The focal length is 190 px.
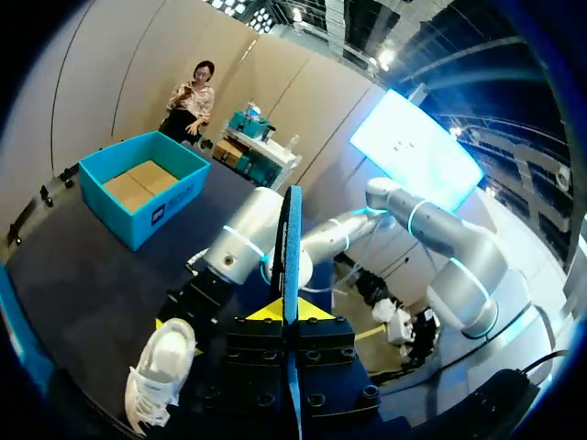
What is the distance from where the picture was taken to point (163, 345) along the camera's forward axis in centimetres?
24.4

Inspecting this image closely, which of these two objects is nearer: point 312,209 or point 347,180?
point 347,180

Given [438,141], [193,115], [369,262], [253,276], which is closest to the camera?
[253,276]

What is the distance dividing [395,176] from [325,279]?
1082mm

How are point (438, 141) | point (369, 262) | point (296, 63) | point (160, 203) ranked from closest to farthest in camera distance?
point (160, 203) < point (438, 141) < point (296, 63) < point (369, 262)

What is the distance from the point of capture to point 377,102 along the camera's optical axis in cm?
154.5

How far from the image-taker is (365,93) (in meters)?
1.556

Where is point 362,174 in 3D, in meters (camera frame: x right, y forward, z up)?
(0.758, 1.924, 0.535)

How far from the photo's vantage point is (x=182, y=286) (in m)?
0.423

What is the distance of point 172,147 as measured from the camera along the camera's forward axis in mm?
591

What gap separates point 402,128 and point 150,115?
2.453 m

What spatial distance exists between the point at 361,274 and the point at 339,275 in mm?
349

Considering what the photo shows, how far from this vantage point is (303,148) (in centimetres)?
203.6

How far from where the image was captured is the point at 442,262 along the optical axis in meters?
1.951

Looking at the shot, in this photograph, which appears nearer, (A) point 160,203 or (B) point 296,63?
(A) point 160,203

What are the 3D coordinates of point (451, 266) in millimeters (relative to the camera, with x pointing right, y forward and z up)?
(293, 259, -76)

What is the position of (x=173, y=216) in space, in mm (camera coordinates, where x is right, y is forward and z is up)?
(-380, 544, 26)

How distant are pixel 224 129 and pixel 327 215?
1475 mm

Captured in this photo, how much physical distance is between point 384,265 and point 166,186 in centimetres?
244.9

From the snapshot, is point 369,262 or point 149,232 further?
point 369,262

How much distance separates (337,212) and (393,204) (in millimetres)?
1724

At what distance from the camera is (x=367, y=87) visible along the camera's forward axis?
1.519m

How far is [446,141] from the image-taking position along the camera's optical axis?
3.341 ft
